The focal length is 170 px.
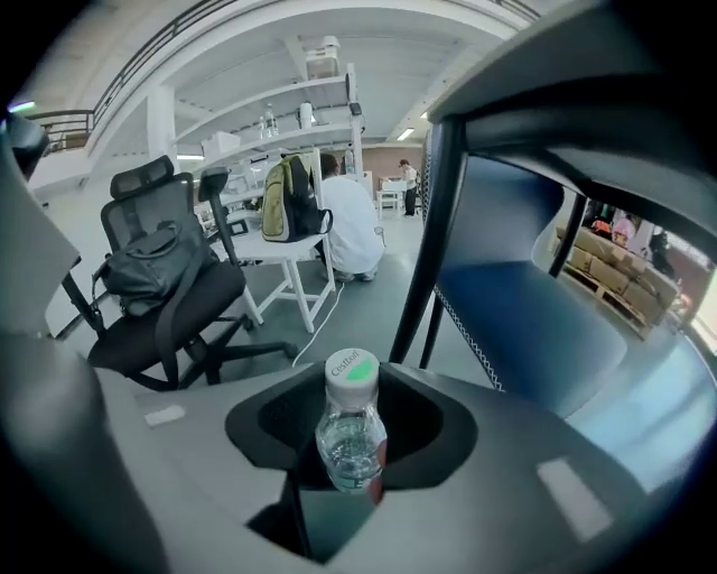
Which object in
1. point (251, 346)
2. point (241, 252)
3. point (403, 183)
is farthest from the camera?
point (403, 183)

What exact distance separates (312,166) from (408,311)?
82.1 cm

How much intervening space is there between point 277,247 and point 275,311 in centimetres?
48.0

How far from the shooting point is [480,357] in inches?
7.46

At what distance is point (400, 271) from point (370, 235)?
0.462 m

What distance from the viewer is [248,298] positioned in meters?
0.832

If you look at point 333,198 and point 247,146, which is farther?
point 247,146

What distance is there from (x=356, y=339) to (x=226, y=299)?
1.862 feet

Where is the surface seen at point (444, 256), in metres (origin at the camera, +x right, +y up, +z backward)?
(0.154, 0.043, -0.270)

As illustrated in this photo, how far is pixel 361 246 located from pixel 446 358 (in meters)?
0.705

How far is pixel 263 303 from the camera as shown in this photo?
3.036 feet

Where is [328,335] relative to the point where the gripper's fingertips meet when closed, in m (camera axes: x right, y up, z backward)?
(-0.117, -0.213, -0.688)

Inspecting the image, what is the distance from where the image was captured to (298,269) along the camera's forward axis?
1.460 m

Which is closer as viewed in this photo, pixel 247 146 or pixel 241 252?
pixel 241 252

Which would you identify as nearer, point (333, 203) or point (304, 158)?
point (304, 158)

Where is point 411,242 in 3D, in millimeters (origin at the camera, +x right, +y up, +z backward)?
(920, 616, -2613)

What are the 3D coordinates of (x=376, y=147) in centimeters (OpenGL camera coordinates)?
(74.5, 441.6, -473.5)

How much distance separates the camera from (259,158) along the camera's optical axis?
3.596 ft

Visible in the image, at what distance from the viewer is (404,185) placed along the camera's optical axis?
4033 millimetres

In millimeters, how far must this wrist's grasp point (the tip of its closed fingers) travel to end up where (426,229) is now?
241

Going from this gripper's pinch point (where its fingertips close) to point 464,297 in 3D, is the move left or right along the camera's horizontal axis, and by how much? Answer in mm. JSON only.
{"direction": "right", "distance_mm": 204}

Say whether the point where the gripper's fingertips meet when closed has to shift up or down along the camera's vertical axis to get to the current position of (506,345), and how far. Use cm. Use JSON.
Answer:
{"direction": "down", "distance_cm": 3.3}

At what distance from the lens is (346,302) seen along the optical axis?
3.321ft

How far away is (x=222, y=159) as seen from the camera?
110.4 centimetres

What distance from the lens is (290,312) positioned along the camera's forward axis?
3.177 ft

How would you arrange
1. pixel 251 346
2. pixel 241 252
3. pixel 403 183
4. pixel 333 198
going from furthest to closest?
pixel 403 183, pixel 333 198, pixel 241 252, pixel 251 346

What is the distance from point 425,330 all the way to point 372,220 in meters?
0.667
